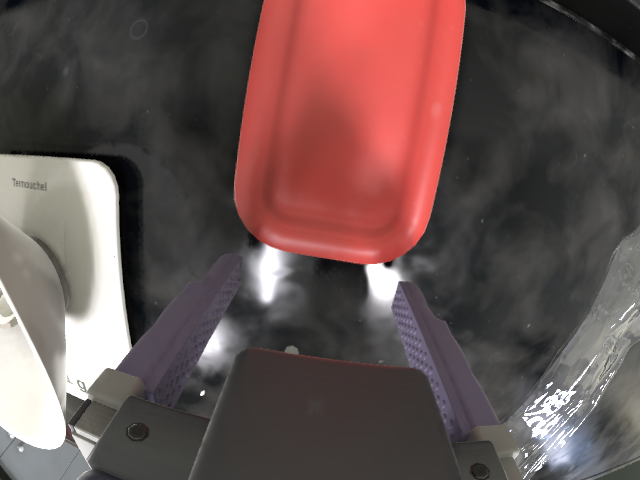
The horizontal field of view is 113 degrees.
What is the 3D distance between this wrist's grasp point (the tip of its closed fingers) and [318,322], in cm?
4.7

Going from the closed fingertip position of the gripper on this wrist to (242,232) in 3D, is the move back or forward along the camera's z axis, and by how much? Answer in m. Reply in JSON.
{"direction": "forward", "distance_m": 0.019}

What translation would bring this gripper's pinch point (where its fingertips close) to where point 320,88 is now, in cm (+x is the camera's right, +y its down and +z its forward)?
(0.1, -9.3, -2.7)

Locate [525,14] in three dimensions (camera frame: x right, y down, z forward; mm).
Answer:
(127, -139, 138)

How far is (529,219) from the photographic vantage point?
0.178 metres

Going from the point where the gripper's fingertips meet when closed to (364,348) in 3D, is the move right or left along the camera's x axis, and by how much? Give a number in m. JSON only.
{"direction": "right", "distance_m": 0.030}

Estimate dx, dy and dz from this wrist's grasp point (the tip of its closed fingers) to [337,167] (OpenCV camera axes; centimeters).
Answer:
(0.9, -5.7, -1.6)

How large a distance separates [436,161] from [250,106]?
3.58 inches

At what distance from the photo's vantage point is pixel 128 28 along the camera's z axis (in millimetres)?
148

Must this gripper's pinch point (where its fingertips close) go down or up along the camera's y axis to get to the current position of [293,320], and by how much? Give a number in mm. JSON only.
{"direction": "down", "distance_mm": 29}

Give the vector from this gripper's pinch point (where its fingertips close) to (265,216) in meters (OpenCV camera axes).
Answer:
(-0.026, -0.034, -0.011)

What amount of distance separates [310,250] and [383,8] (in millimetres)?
126

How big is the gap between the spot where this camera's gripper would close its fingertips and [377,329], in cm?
6.4

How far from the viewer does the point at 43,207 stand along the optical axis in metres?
0.166

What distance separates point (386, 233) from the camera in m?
0.159

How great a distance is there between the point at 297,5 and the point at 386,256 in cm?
13.2

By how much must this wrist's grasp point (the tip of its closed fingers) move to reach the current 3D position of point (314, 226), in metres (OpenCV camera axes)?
(-0.002, -0.029, -0.008)

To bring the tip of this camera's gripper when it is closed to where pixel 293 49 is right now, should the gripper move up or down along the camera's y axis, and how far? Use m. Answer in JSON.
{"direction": "up", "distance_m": 0.112}

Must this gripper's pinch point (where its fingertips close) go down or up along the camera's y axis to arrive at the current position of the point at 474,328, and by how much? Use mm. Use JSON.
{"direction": "down", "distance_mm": 39}

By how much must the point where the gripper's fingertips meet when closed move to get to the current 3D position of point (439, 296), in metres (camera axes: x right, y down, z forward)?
(0.077, 0.014, 0.029)
